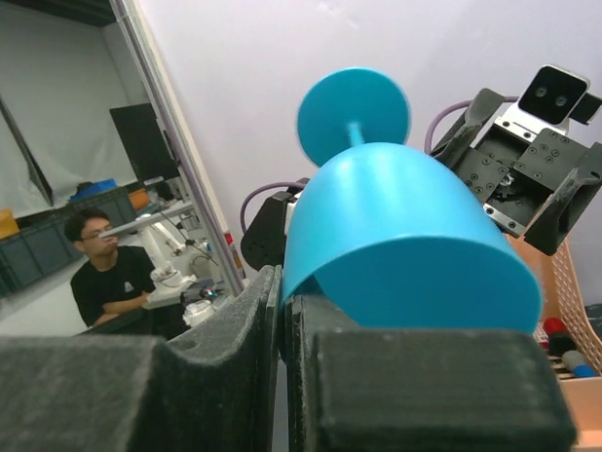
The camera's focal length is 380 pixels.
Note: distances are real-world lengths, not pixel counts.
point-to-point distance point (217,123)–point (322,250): 806 millimeters.
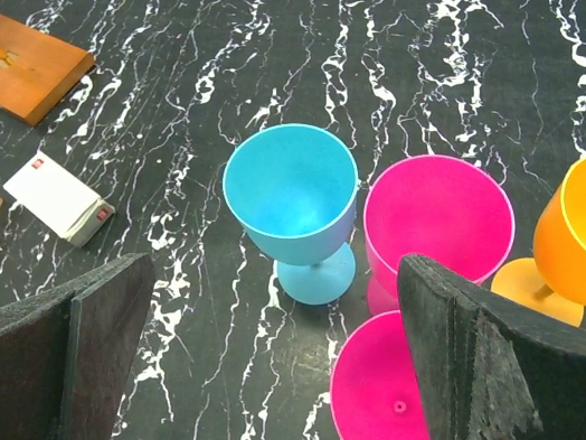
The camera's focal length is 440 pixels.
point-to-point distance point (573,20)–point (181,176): 486 millimeters.
